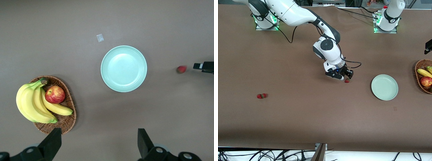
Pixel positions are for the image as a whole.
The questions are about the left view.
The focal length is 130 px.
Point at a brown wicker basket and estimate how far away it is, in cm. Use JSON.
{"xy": [68, 117], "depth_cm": 58.8}
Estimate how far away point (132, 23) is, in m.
0.545
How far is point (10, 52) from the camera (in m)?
0.563
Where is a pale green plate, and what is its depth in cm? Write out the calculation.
Position in the image: (123, 68)
Edge pixels: (100, 69), (147, 69)
Size in pixels = 147 − 100 = 47 px
Physical size ≈ 19.8 cm
Depth = focal length × physical size / size in pixels = 130 × 19.8 / 47 = 54.8 cm
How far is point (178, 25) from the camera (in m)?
0.546
